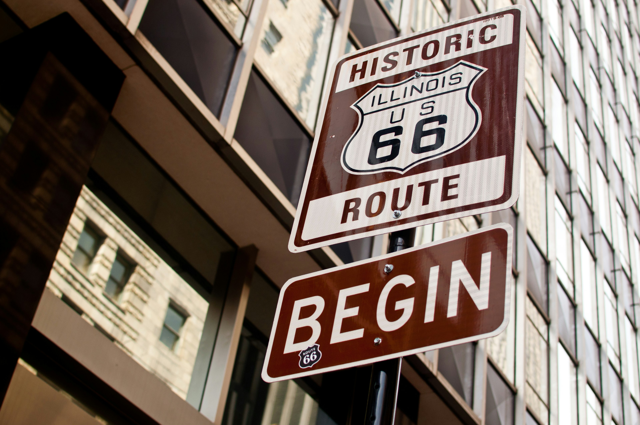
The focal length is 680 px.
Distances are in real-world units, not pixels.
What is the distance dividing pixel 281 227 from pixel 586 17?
72.4ft

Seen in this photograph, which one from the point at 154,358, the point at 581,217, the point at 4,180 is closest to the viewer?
the point at 4,180

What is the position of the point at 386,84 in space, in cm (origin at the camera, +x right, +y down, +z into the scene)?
(40, -78, 409)

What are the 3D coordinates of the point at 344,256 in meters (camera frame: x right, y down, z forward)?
(0.31, 0.57, 8.70)

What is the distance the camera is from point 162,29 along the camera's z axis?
6773mm

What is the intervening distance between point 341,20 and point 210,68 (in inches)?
132

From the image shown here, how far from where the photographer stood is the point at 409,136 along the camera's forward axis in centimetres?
360

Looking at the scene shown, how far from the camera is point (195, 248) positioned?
7.57m

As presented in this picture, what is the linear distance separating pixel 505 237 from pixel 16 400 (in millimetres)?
3838

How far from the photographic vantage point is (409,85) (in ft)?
13.0

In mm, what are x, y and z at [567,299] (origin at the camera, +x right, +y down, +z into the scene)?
(6084, 2144, 16625)

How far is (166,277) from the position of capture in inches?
275

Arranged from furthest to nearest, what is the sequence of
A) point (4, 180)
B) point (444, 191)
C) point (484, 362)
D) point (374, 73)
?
point (484, 362) → point (4, 180) → point (374, 73) → point (444, 191)

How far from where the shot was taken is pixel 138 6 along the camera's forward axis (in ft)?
20.9

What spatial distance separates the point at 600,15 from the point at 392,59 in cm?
2759

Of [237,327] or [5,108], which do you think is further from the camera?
[237,327]

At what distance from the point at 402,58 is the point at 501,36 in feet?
1.98

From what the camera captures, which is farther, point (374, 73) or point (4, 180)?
point (4, 180)

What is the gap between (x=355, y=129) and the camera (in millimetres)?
3877

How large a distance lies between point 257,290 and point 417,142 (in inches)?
202

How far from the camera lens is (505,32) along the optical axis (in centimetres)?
405

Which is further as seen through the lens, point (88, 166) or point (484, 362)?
point (484, 362)

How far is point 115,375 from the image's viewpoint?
5.76 metres
